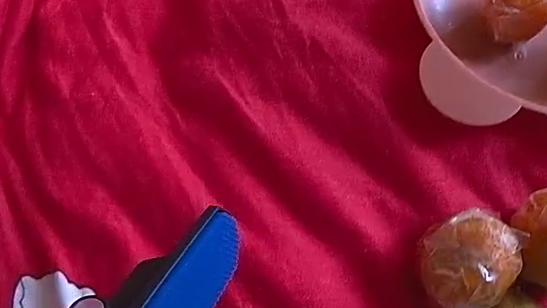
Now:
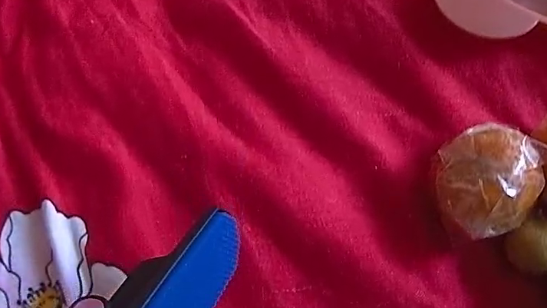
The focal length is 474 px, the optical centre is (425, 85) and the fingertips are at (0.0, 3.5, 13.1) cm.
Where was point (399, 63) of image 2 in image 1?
[387, 149]
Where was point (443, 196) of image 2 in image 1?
[428, 280]
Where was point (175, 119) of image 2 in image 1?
[176, 200]
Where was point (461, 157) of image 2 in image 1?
[444, 246]
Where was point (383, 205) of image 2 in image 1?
[373, 286]
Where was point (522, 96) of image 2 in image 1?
[505, 177]
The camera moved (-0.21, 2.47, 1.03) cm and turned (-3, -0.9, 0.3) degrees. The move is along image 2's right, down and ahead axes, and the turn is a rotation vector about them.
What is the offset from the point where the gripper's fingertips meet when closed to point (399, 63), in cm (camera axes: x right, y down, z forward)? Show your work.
Match in image 1: (387, 149)
Lens distortion: small
With the camera's turn undone = (387, 149) rotated by (3, 0.9, -0.3) degrees = (395, 124)
Disparity in y = 124 - 63 = 61 px
Pixels from centre = 124 - 85 = 39 px
Depth = (focal length * move down - pixels from centre * move ahead) / disparity = (474 * 2.47 - 39 * 1.03) / 61 = (1170.78 - 40.17) / 61 = 1130.61 / 61 = 18.5 cm
Right of the camera = (x - centre x) * depth / focal length = (399 - 425) * 18.5 / 474 = -1.0 cm
Down from the camera = (y - centre y) * depth / focal length = (63 - 85) * 18.5 / 474 = -0.9 cm
From the fingertips = (right, down, depth) - fingertips = (-1.0, -0.9, 18.5) - (0.0, 3.5, 13.1) = (-1.0, -4.4, 5.4) cm
Would closing now pinch that exact spot? no
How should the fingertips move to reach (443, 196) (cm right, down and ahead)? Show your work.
Match in image 1: (428, 280)
Lens distortion: too large to triangulate
Estimated depth: about 15.1 cm
Right of the camera = (x - centre x) * depth / focal length = (443 - 425) * 15.1 / 474 = 0.6 cm
Down from the camera = (y - centre y) * depth / focal length = (196 - 85) * 15.1 / 474 = 3.5 cm
From the fingertips = (right, down, depth) - fingertips = (0.6, 3.5, 15.1) - (0.0, 3.5, 13.1) = (0.6, 0.0, 2.0) cm
Would closing now pinch that exact spot? no
